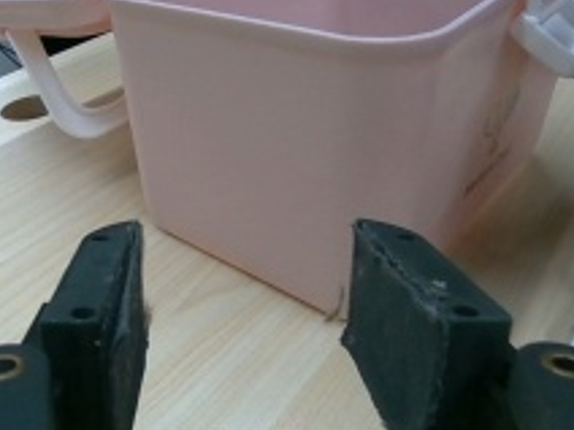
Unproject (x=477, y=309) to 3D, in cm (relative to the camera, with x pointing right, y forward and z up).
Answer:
(2.3, 7.7, -1.2)

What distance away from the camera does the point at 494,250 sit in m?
0.309

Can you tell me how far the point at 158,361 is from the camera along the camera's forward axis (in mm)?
242

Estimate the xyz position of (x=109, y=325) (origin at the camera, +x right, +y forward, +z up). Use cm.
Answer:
(-2.3, 7.5, -1.5)

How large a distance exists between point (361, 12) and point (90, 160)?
211 millimetres

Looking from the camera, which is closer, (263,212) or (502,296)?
(263,212)

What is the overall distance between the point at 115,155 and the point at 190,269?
134 millimetres

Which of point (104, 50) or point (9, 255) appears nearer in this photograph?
point (9, 255)

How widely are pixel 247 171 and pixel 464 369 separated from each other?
0.179 m

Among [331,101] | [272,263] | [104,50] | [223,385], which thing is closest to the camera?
[331,101]

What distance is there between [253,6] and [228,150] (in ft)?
0.447

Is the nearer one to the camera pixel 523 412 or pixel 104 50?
pixel 523 412

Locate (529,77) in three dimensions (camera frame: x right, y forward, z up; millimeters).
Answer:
(112, 295, 65)

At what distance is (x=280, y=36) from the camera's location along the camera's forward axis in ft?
0.658

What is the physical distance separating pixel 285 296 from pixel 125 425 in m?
0.196

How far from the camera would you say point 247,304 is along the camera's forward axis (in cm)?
27.2

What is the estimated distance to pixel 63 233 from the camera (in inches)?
12.37

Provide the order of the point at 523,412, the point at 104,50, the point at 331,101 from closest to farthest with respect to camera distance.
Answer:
the point at 523,412, the point at 331,101, the point at 104,50

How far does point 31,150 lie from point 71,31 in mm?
130

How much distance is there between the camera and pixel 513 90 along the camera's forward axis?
0.928 ft

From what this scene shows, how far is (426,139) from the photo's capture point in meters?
0.220

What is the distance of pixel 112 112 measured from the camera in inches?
13.66

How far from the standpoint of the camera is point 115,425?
7.6 centimetres
